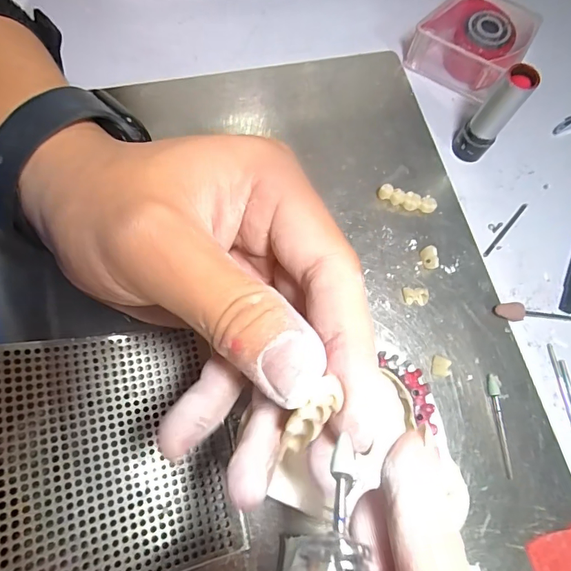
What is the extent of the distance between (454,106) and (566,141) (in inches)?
2.87

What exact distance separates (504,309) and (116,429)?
19.3 cm

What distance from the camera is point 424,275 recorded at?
8.91 inches

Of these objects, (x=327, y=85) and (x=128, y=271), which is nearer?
(x=128, y=271)

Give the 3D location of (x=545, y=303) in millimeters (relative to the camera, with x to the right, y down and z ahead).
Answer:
(140, 9, 227)

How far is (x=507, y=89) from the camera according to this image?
0.668ft

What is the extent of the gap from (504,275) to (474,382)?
62 mm

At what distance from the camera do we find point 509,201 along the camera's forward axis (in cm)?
24.3

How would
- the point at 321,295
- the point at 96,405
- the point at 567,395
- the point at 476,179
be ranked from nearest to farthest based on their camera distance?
1. the point at 321,295
2. the point at 96,405
3. the point at 567,395
4. the point at 476,179

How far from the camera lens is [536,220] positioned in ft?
0.791

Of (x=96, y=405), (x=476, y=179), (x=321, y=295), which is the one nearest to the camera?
(x=321, y=295)

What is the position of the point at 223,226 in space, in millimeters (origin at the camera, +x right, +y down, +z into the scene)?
(-19, -18, 130)

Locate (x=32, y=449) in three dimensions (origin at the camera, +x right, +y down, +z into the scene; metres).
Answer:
(-0.094, 0.060, 0.162)

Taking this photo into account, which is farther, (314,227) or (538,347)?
(538,347)

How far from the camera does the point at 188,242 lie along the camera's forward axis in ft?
0.383

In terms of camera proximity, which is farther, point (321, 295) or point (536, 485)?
point (536, 485)

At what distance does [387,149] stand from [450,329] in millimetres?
112

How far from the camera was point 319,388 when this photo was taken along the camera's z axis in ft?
0.341

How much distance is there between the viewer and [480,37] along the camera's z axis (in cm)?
24.4

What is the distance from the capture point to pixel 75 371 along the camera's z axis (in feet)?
0.592

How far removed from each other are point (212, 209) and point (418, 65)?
0.213 metres

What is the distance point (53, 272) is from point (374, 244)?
0.219 meters

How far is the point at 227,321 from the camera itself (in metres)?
0.115
